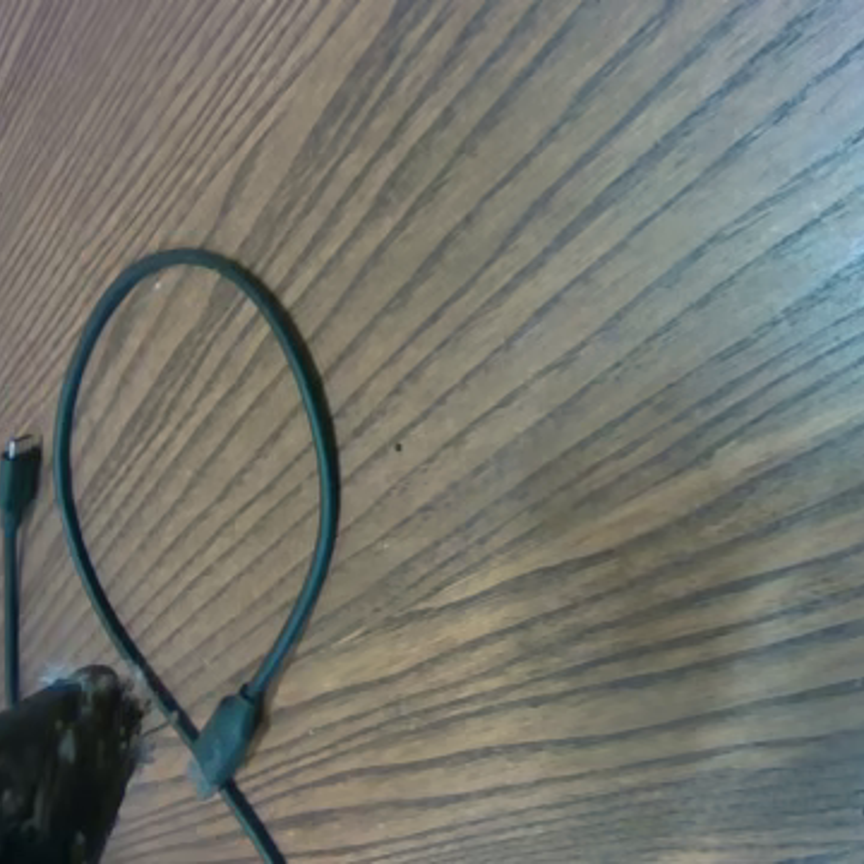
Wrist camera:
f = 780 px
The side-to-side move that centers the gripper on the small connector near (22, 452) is 7 inches left.
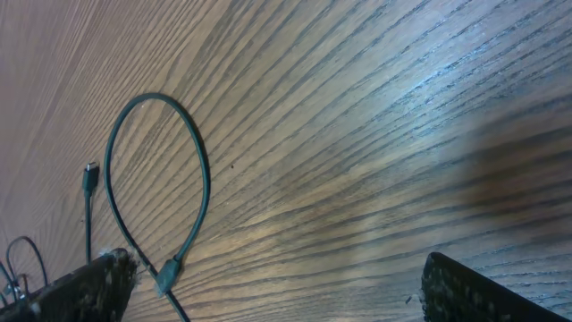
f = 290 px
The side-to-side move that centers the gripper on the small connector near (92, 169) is 7 inches left.
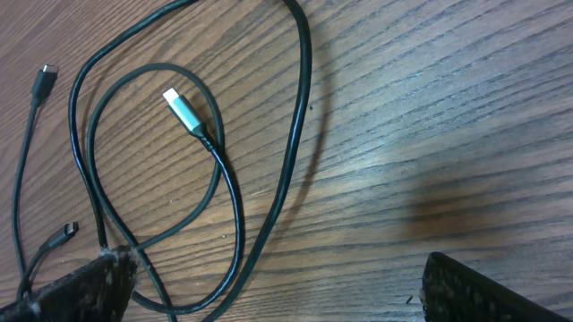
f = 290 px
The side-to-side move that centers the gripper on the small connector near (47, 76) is 8 inches left.
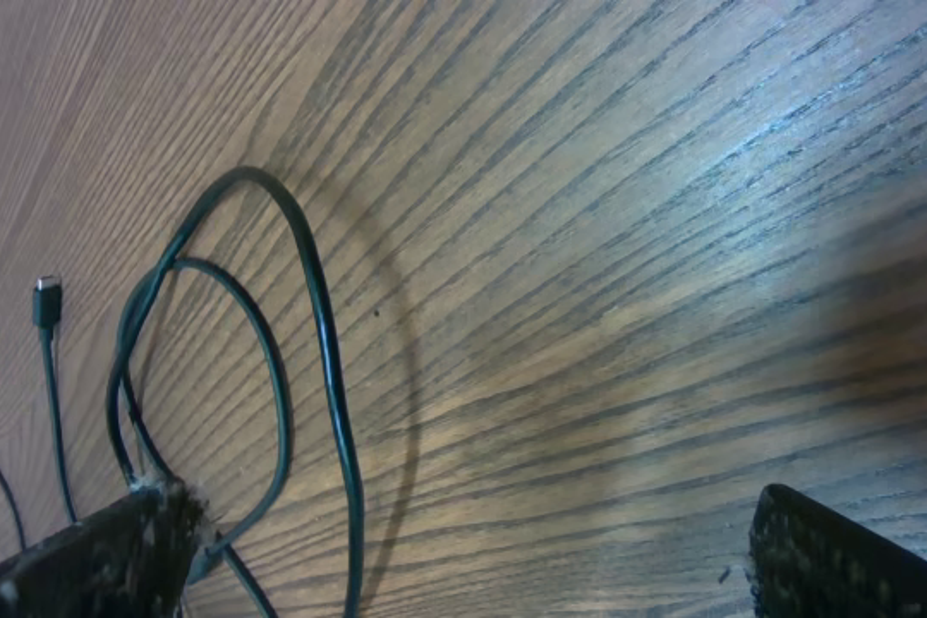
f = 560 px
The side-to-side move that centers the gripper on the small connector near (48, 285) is 10 inches left.
